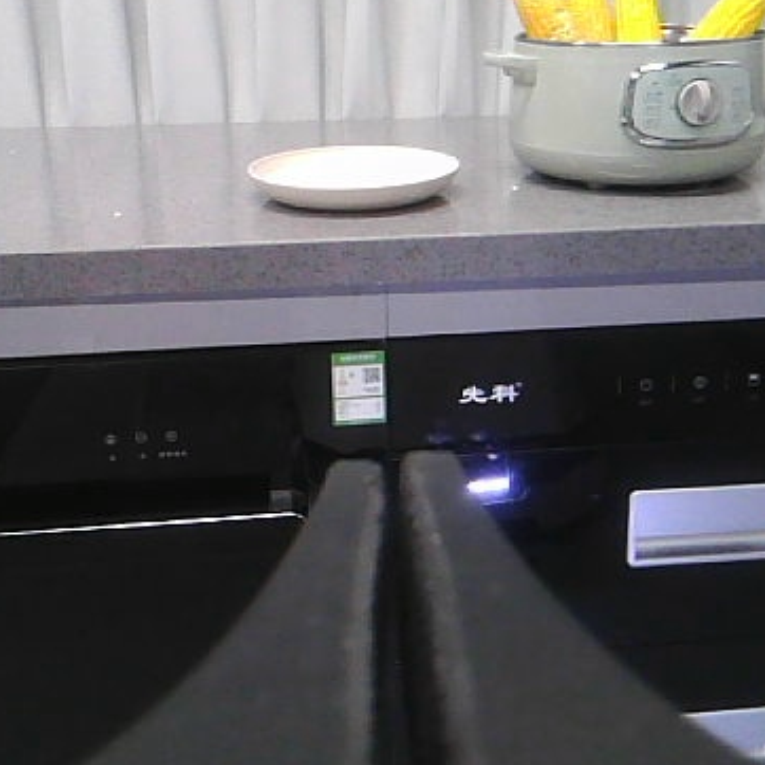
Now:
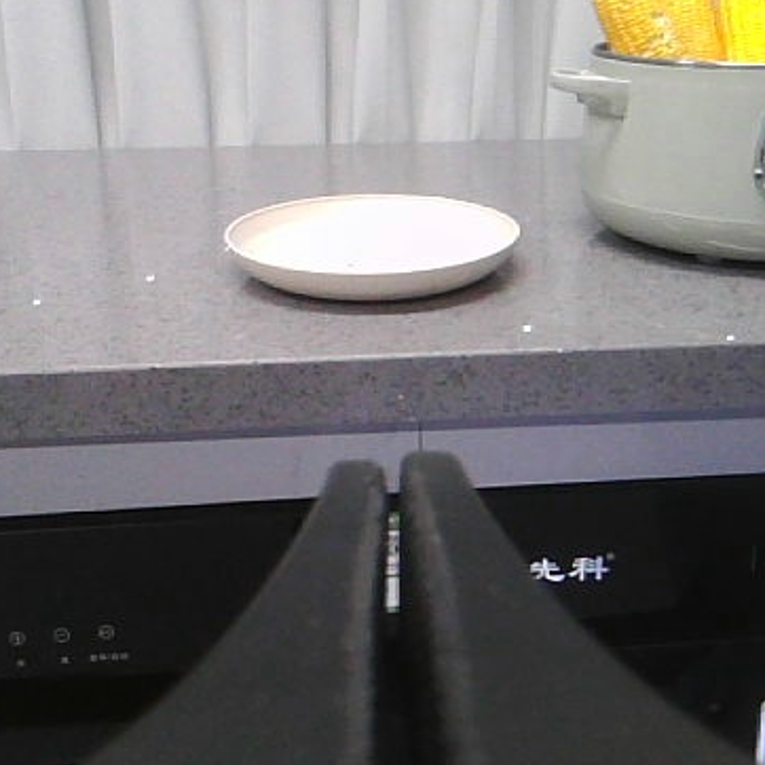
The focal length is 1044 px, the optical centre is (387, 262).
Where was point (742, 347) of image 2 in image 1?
[601, 232]
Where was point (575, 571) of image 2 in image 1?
[495, 395]
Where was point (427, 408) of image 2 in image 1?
[389, 276]
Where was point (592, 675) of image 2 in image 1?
on the gripper
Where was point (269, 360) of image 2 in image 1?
[282, 241]
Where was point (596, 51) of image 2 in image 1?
[518, 38]
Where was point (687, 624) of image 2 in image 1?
[574, 434]
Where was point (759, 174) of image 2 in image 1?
[624, 122]
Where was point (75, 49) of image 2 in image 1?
[117, 44]
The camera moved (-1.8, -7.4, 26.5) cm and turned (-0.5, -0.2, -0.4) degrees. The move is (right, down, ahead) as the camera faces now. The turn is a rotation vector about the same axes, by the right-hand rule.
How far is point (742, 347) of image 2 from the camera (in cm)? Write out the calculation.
Match in image 1: (601, 232)
Lens distortion: small
Without the rotation = (601, 232) rotated by (0.5, 0.2, 0.4) degrees = (605, 224)
Disparity in x = 605 − 742 = -137 px
Pixels from centre = 605 − 387 = 218 px
Depth = (focal length × move right − pixels from centre × move ahead) / disparity = (1044 × (-1.8) − 218 × 26.5) / (-137) = (-1879.2 − 5777) / (-137) = -7656.2 / (-137) = 55.9 cm
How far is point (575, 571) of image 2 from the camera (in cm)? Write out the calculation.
Match in image 1: (495, 395)
Lens distortion: small
Without the rotation = (495, 395) rotated by (0.5, 0.2, 0.4) degrees = (498, 387)
Disparity in y = 387 − 571 = -184 px
Pixels from centre = 387 − 262 = 125 px
Depth = (focal length × move down − pixels from centre × move ahead) / disparity = (1044 × (-7.4) − 125 × 26.5) / (-184) = (-7725.6 − 3312.5) / (-184) = -11038.1 / (-184) = 60.0 cm
